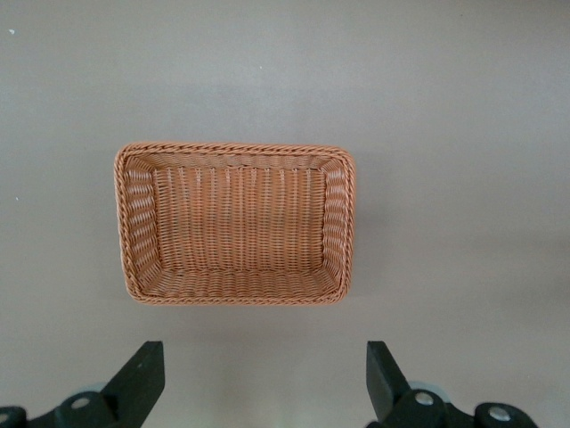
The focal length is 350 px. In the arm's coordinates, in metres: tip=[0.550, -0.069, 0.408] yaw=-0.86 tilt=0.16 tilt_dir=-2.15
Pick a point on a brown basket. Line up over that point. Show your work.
Brown basket: pixel (226, 223)
Spot straight below the gripper: (270, 197)
Gap right in the image ≈ -0.073 m
Gap up in the image ≈ -0.040 m
Image right, in the arm's axes = (cos(yaw), sin(yaw)) = (cos(-0.86), sin(-0.86)) = (0.652, -0.758)
Image up, in the arm's axes = (-sin(yaw), cos(yaw)) = (0.758, 0.652)
Move = gap right × image right + gap up × image up = -0.073 × (0.652, -0.758) + (-0.040) × (0.758, 0.652) = (-0.078, 0.029) m
Target = tip + move = (0.550, -0.069) + (-0.078, 0.029) = (0.472, -0.040) m
Distance to move = √((-0.078)² + 0.029²) = 0.083 m
Lined up already (within 0.02 m)? 0.083 ≥ 0.02, so no
